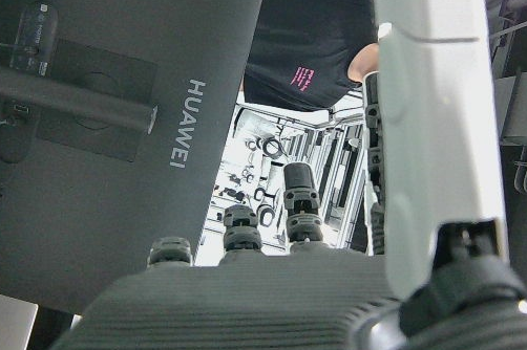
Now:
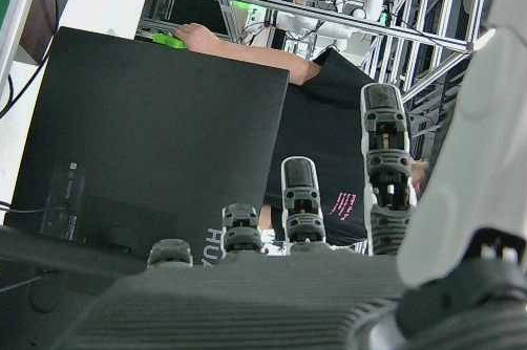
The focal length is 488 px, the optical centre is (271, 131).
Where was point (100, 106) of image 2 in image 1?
out of view
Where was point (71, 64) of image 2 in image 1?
out of view
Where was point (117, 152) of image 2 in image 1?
out of view
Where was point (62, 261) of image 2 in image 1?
[35, 93]
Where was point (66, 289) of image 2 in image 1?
[36, 138]
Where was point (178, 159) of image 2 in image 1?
[160, 5]
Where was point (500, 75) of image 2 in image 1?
moved
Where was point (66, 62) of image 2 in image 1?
out of view
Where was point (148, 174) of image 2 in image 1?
[127, 19]
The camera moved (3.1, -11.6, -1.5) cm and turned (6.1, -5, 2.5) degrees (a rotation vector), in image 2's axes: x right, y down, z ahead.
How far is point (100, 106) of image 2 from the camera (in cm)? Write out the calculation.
Match in image 1: out of view, so can't triangulate
Depth by eye: about 61.6 cm
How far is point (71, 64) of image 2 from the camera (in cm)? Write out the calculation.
Match in image 1: out of view, so can't triangulate
Depth by eye: about 62.6 cm
